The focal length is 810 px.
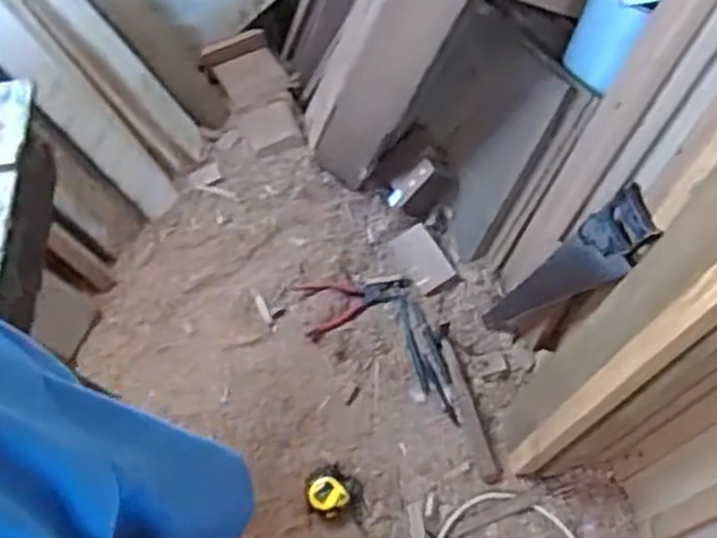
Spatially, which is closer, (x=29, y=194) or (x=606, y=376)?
(x=606, y=376)

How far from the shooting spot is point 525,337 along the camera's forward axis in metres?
1.399

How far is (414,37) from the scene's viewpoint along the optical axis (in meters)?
1.369

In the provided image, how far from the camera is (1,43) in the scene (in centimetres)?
139.4

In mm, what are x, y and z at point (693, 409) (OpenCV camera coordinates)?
(465, 196, 1073)

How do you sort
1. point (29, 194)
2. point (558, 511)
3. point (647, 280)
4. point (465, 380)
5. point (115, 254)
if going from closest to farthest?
point (647, 280), point (29, 194), point (558, 511), point (465, 380), point (115, 254)

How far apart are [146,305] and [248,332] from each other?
19.4 centimetres

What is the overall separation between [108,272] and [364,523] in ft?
2.163

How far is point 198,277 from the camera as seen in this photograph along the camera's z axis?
1.553 m

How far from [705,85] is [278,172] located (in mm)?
882

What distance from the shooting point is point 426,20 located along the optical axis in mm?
1339

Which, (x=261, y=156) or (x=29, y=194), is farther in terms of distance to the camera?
(x=261, y=156)

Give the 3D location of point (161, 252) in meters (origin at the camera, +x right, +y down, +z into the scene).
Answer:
(-0.366, -0.031, 1.570)

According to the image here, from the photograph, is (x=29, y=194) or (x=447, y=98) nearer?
(x=29, y=194)

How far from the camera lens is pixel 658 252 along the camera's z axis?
963 millimetres

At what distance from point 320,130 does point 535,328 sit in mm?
583

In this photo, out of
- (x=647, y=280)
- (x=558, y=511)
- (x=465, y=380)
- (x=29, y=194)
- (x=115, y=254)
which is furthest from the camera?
(x=115, y=254)

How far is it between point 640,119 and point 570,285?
277mm

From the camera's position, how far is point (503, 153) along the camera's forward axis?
57.80 inches

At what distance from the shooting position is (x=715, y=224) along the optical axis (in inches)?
33.24

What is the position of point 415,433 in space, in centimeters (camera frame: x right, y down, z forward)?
(10.1, 28.6, 140.0)

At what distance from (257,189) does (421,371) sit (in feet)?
1.590

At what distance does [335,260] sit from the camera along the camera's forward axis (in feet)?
5.054
